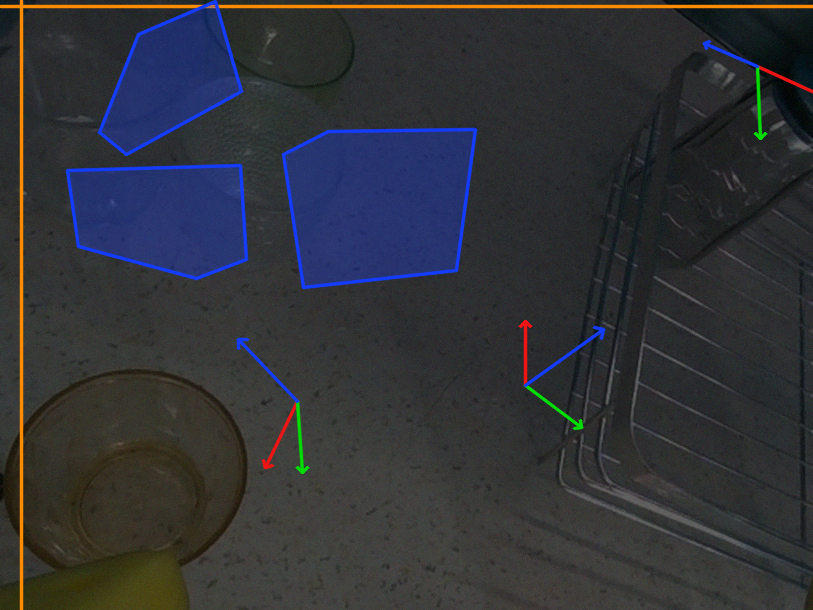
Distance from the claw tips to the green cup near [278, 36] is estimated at 0.355 meters.
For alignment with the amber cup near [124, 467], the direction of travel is left.
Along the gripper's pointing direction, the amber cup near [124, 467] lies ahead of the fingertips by 0.155 meters.
